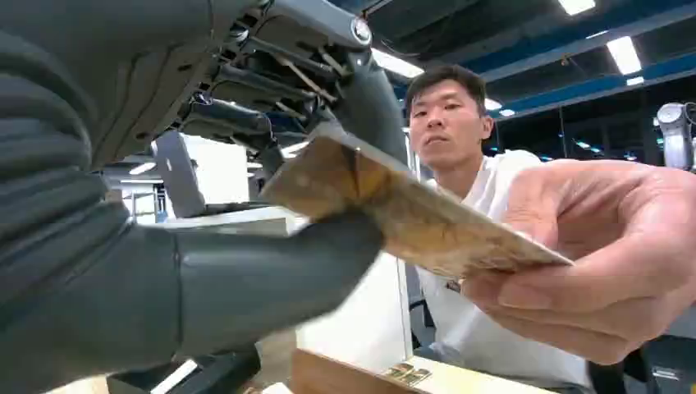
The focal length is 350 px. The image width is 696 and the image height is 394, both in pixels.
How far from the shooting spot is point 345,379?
0.688 feet
